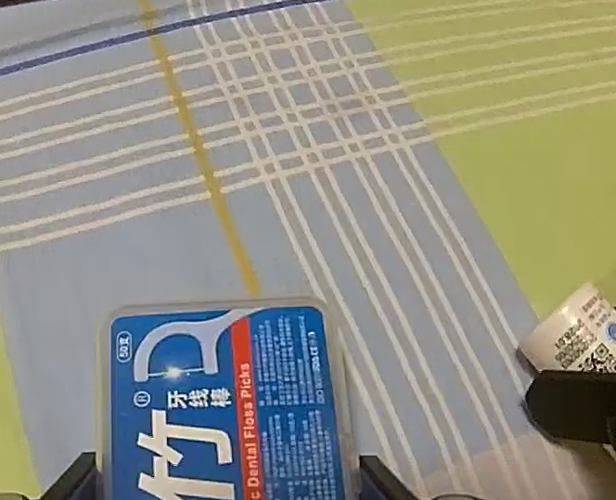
The Euclidean distance from the surface at <83, 67> to the blue dental floss pick box at <228, 478> measures 6.3 inches.
The Euclidean distance from the surface at <442, 348> to the surface at <403, 8> measures 5.6 inches.
The Euclidean distance from the surface at <532, 402> to the surface at <548, 164> measures 3.6 inches.
The Euclidean distance from the surface at <383, 149> to the surface at <248, 253> measures 2.3 inches.
The camera sees the blue dental floss pick box at <228, 478> at a depth of 5.1 inches.
Along the camera's viewing axis, the surface at <248, 253> is 7.8 inches out.
Between the surface at <83, 67> and the surface at <532, 402>, the one more in the foreground is the surface at <532, 402>.
The estimated depth of the surface at <442, 348> from the camera is 7.5 inches.
